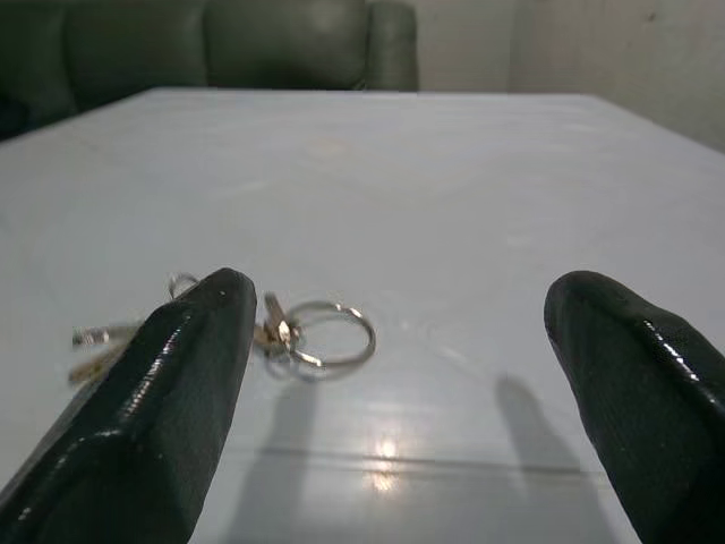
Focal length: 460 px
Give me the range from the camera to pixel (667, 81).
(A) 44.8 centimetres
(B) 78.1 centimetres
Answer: B
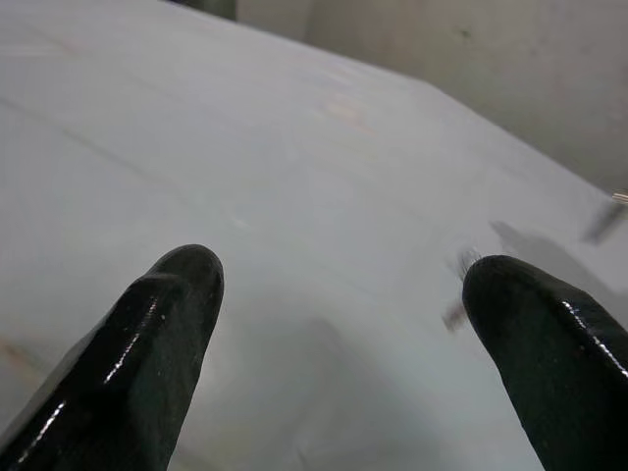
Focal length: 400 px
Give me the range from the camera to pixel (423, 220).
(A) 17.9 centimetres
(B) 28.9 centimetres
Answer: B
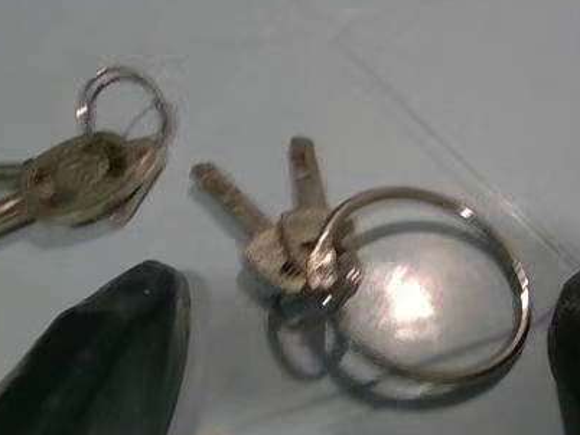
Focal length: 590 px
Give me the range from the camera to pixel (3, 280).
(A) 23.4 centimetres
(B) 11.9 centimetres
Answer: B
